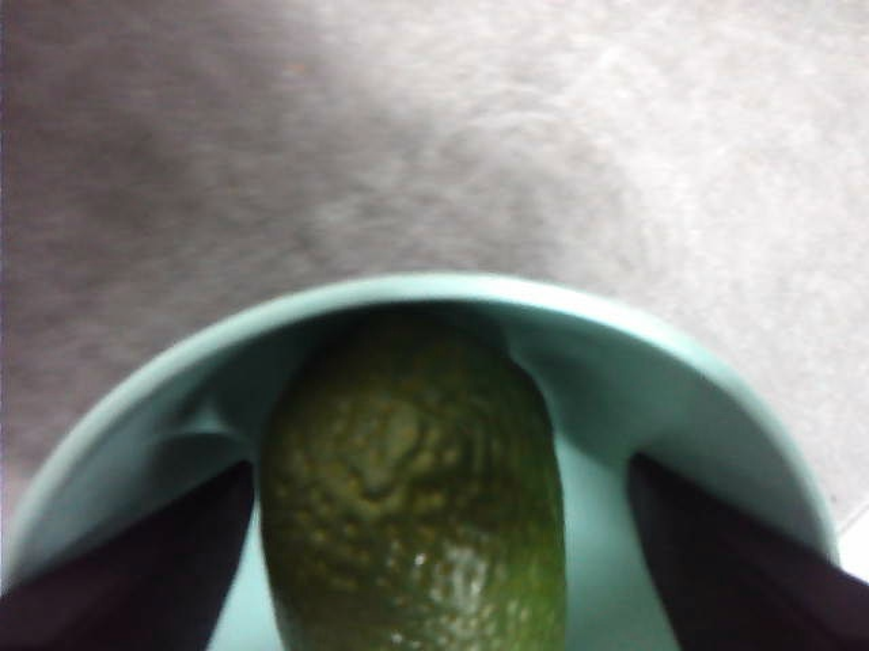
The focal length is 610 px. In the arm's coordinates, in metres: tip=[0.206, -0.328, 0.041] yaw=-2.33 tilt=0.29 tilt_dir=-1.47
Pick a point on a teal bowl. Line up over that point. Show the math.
Teal bowl: pixel (629, 385)
Going straight down, the gripper lands at: (449, 474)
Error right in the image ≈ 0.034 m
Error up in the image ≈ 0.018 m
Image right, in the arm's axes = (cos(yaw), sin(yaw)) = (cos(-2.33), sin(-2.33)) = (-0.688, -0.725)
Image up, in the arm's axes = (-sin(yaw), cos(yaw)) = (0.725, -0.688)
Move = error right * image right + error up * image up = 0.034 * (-0.688, -0.725) + 0.018 * (0.725, -0.688) = (-0.010, -0.037) m
Goal = tip + move = (0.206, -0.328) + (-0.010, -0.037) = (0.196, -0.365) m
Distance to move = sqrt((-0.010)^2 + (-0.037)^2) = 0.038 m
Lined up before the move (within 0.02 m)? 0.038 >= 0.02, so no
